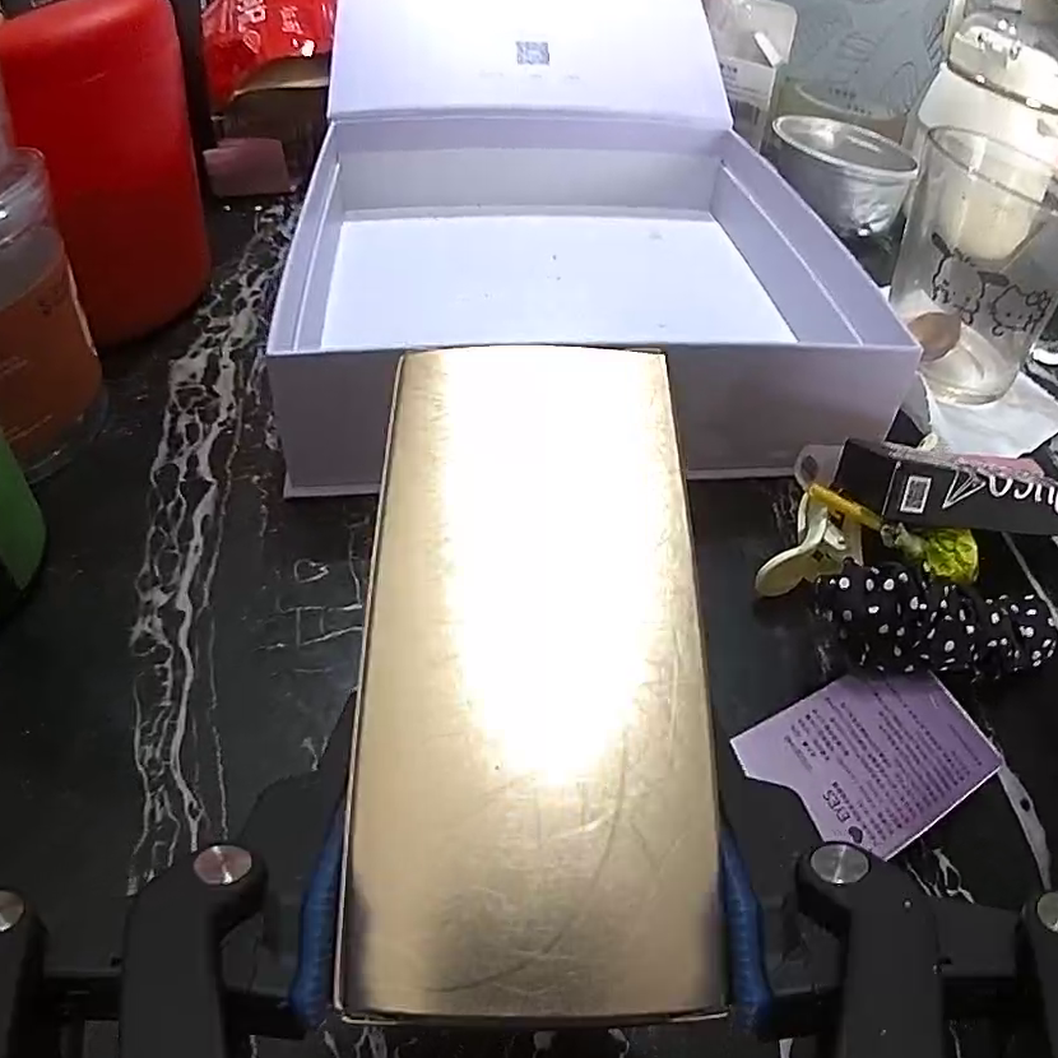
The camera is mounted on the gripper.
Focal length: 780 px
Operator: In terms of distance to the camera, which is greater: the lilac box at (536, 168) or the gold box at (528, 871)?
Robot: The lilac box.
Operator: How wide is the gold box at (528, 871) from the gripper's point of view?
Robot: 1.7 inches.
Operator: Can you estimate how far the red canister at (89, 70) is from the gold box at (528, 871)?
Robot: 12.0 inches.
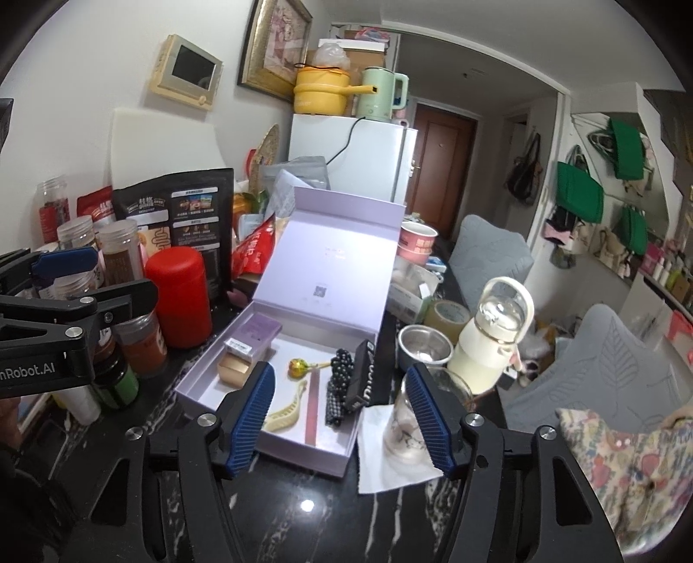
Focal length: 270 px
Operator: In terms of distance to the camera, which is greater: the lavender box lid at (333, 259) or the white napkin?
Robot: The lavender box lid.
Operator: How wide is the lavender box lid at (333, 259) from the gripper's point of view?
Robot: 8.6 inches.
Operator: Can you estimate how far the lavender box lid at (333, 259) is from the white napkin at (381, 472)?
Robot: 13.9 inches.
